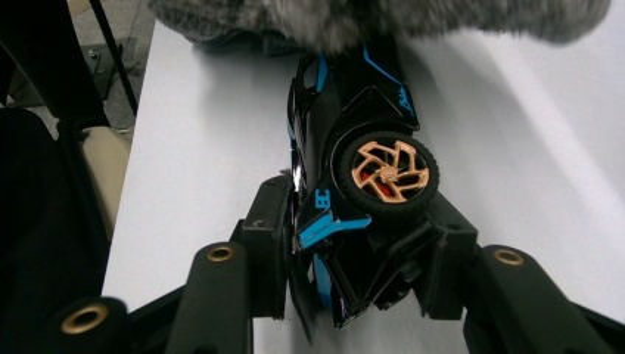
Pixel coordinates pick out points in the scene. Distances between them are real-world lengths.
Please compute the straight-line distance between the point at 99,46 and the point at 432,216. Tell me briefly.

Roughly 1501 mm in a straight line.

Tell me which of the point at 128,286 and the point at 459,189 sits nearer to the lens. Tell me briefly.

The nearer one is the point at 128,286.

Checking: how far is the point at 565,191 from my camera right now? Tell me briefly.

Close to 142 mm.

